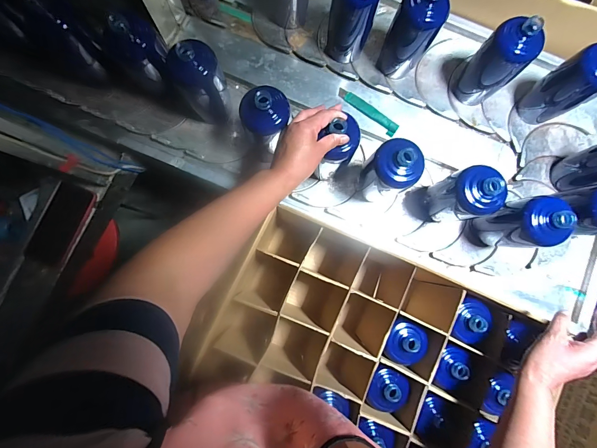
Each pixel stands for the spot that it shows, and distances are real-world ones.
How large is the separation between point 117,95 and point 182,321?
0.56 meters

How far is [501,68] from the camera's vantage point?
56.8cm

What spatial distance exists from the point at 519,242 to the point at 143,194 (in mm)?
1276

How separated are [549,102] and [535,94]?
30 millimetres

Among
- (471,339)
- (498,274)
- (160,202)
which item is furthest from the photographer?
(160,202)

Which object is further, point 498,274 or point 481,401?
point 498,274

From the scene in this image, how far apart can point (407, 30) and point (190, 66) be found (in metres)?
0.38

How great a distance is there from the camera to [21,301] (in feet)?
2.02

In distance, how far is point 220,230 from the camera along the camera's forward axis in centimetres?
37.4

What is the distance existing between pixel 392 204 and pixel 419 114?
0.21 meters

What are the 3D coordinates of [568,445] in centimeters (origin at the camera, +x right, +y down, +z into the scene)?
(84.8, 69.4, 98.9)

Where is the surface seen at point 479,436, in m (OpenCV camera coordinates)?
(0.311, 0.364, 0.540)

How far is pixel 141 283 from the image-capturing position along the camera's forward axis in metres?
0.31

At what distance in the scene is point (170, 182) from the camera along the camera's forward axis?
1.32m

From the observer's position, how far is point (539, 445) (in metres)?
0.38

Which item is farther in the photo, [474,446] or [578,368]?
[474,446]

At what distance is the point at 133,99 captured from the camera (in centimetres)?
65.9

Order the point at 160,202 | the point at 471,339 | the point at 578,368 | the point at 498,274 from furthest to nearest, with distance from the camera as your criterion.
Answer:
1. the point at 160,202
2. the point at 498,274
3. the point at 471,339
4. the point at 578,368

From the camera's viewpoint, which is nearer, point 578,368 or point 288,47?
point 578,368

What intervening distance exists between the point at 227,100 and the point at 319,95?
0.608ft

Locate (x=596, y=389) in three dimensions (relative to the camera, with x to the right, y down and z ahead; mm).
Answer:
(968, 537, 1023)

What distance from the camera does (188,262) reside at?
1.120ft

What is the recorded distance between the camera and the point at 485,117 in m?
0.66
